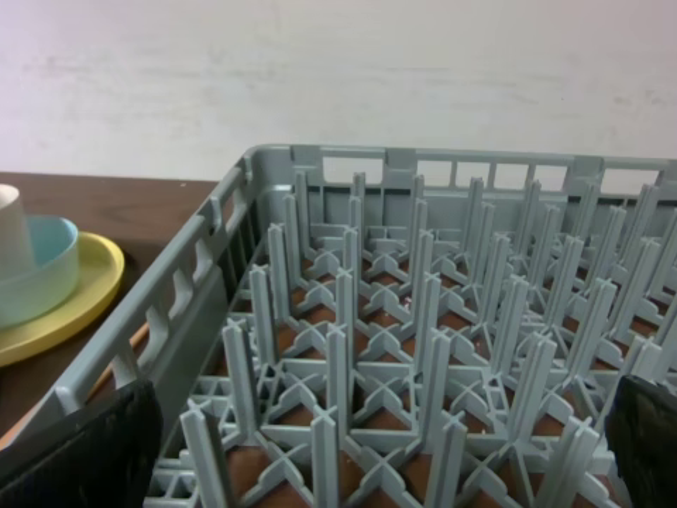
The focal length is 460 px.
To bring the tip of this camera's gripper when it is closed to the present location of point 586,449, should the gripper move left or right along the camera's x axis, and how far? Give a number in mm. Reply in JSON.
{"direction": "right", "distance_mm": 103}

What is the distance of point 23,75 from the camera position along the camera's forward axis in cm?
60.1

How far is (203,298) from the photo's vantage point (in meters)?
0.32

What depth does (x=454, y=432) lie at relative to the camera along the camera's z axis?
19.3 cm

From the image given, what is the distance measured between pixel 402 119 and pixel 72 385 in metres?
0.48

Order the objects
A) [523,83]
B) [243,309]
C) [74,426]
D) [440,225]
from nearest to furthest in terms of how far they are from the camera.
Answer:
[74,426] → [243,309] → [440,225] → [523,83]

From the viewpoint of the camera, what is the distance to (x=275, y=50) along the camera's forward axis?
1.808 feet

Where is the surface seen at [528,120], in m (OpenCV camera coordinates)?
(0.240, -0.169, 0.559)

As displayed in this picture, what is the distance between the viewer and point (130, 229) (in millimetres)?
525

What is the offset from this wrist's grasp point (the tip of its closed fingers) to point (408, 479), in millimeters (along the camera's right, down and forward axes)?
(31, 90, 156)

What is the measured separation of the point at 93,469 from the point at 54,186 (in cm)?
65.5

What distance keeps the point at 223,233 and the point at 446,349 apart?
0.669ft

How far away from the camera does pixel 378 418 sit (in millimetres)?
287

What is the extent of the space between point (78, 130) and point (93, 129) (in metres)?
0.02

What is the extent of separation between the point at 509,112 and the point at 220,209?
39.3cm

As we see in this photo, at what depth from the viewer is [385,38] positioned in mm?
531

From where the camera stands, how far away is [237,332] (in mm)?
246

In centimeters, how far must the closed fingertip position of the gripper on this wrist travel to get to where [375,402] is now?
20.5

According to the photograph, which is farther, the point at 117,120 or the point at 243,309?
the point at 117,120

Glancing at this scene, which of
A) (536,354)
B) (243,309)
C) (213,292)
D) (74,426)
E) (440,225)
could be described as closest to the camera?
(74,426)

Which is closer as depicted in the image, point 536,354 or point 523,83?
point 536,354

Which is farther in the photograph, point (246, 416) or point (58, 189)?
point (58, 189)

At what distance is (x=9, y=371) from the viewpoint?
339mm

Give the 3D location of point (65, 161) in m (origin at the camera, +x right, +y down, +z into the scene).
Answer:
(-0.372, -0.127, 0.655)

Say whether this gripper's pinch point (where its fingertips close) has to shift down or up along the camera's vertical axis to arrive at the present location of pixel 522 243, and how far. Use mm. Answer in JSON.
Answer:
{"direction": "up", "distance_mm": 45}

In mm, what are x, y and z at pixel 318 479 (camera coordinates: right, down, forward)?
(-9, 104, 212)

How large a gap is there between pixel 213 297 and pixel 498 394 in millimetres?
209
